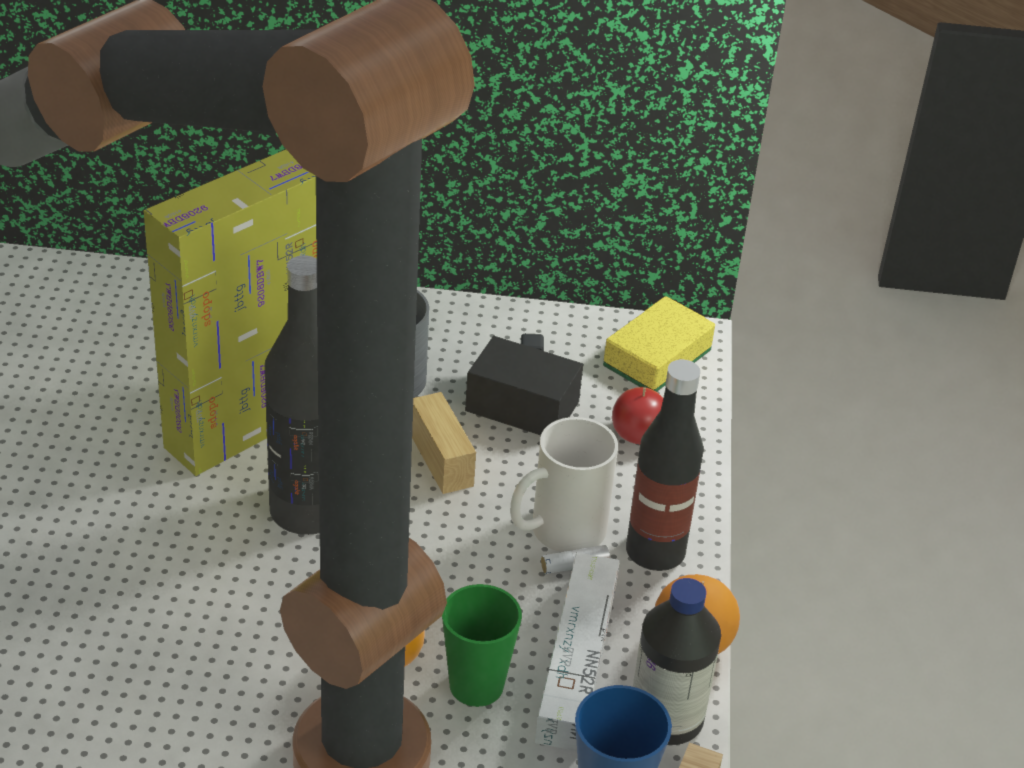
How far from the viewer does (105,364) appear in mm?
1981

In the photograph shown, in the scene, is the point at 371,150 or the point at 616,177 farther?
the point at 616,177

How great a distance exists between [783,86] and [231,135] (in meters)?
2.123

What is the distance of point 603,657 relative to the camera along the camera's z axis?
170.6 centimetres

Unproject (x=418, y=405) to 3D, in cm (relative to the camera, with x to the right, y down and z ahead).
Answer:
(-9.6, 2.2, 188.7)

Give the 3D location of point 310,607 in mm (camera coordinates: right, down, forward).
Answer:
(-156, 173, 1426)

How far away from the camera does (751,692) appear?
8.871 ft

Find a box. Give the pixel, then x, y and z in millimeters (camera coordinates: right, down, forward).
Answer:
[522, 385], at (11, 2, 1910)

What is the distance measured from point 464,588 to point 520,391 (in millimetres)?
332

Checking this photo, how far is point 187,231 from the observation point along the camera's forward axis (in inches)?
65.82

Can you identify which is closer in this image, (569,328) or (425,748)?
(425,748)

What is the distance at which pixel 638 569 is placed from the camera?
1795mm

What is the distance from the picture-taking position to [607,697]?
1560 millimetres

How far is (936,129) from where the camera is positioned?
127.96 inches

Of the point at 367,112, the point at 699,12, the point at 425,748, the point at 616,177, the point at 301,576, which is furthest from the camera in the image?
the point at 616,177

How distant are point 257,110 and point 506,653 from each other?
1.952 feet

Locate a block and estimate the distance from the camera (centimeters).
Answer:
[443,443], 184.6 centimeters

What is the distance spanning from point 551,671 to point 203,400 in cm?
44.6

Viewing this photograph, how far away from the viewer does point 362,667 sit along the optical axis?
141.9 cm
